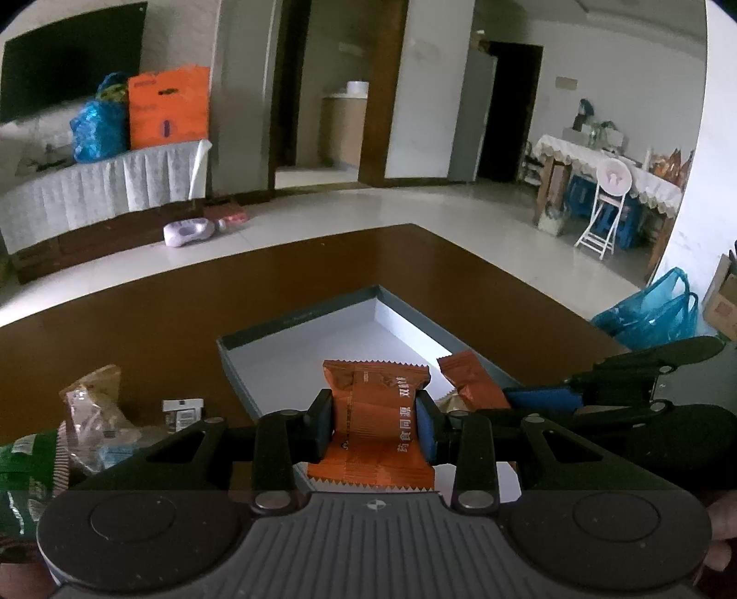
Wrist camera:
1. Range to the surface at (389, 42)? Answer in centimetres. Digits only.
213.3
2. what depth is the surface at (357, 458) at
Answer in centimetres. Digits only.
12.5
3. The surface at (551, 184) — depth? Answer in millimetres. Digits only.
2405
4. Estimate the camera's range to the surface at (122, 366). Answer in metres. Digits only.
0.258
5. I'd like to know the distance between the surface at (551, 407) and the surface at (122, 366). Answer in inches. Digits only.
13.8
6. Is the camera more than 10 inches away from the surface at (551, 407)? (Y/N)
N
